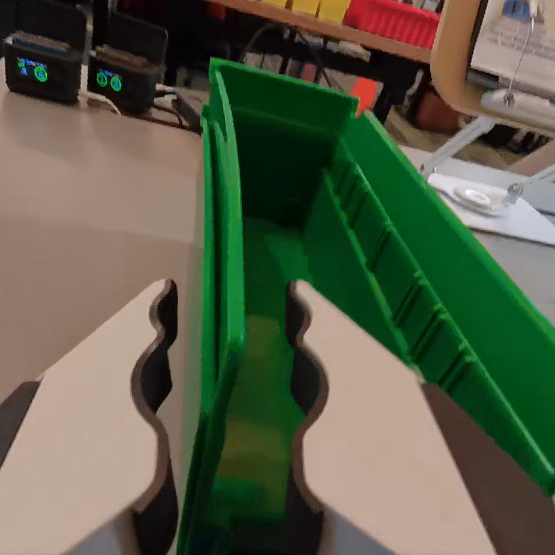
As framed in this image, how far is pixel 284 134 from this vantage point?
358mm

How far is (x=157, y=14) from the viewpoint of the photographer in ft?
6.226

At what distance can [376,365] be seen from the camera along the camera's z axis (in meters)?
0.099

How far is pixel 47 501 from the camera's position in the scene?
0.064 m

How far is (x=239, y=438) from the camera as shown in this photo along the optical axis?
21.0 cm

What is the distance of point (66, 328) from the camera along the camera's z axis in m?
0.268

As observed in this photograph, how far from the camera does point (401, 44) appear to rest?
5.938ft

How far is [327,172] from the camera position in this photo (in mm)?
367

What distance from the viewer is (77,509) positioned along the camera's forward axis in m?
0.064
